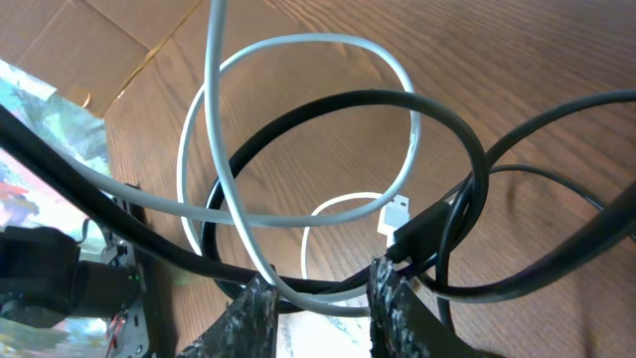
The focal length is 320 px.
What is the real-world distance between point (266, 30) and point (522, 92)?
15.91 inches

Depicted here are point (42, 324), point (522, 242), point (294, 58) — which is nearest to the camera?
point (522, 242)

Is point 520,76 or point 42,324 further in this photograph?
point 42,324

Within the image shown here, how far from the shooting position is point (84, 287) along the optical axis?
0.355 metres

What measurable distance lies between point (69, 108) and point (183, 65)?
13.74 inches

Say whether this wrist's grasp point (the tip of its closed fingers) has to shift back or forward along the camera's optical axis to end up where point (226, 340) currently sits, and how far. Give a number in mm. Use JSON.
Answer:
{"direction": "back", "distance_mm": 39}

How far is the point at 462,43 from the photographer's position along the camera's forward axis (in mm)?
324

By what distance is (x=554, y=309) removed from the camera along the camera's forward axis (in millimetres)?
207

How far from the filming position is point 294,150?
38.9cm

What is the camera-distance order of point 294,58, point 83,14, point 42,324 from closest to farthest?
point 42,324 → point 294,58 → point 83,14

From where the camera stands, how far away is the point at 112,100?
794 millimetres

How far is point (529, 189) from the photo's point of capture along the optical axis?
242 mm

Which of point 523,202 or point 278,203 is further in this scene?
point 278,203

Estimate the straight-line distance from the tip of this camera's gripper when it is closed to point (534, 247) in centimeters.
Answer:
20.4

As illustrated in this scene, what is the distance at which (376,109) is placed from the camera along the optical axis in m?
0.348

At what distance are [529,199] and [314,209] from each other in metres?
0.190

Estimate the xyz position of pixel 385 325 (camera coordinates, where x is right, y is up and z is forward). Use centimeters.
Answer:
(1.6, -3.3, 7.2)

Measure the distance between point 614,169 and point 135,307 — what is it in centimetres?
48.4

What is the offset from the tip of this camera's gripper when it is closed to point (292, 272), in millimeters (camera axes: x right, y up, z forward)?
(-22, -60, 228)

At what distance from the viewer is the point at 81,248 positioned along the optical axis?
459 mm

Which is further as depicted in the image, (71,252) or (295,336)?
(71,252)

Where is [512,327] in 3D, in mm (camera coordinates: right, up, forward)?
(133, -101, 215)

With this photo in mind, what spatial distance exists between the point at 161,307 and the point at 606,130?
48.3cm

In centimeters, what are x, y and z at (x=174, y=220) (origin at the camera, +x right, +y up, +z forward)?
(-20.0, -6.0, 45.7)

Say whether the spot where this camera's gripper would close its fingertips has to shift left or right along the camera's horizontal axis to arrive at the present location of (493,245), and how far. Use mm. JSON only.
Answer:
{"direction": "right", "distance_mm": 134}

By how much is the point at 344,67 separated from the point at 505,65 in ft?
0.586

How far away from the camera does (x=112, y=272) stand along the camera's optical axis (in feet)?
1.278
